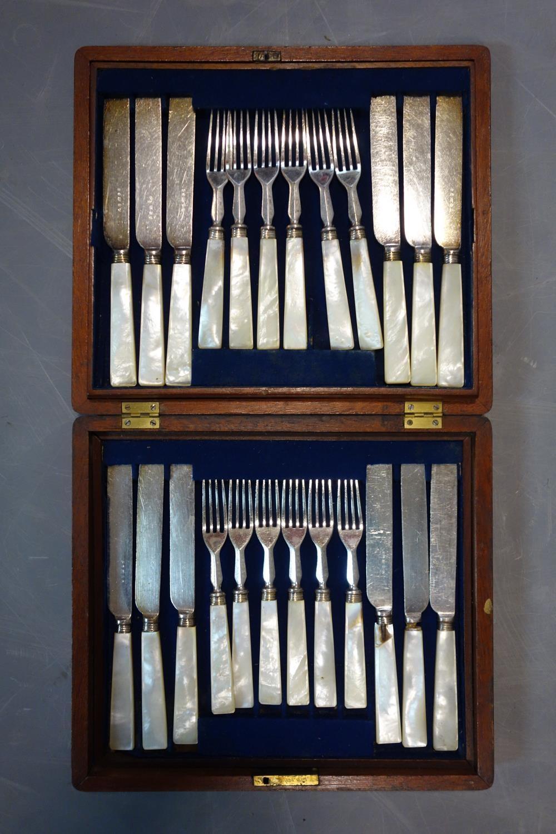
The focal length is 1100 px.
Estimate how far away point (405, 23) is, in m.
0.842
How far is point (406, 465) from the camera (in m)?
0.813
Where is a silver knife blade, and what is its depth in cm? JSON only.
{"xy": [148, 539], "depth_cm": 81.2}
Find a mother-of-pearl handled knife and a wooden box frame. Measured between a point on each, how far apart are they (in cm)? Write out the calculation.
Mother-of-pearl handled knife: at (118, 241), depth ~ 81.4 cm
Wooden box frame: at (282, 421), depth ~ 80.1 cm
Offset in the image plane ~ 18.1 cm
Depth offset = 81.4 - 80.1 = 1.3 cm
Total distance = sqrt(offset in the image plane**2 + depth offset**2) = sqrt(18.1**2 + 1.3**2) = 18.1 cm
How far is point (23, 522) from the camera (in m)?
0.851
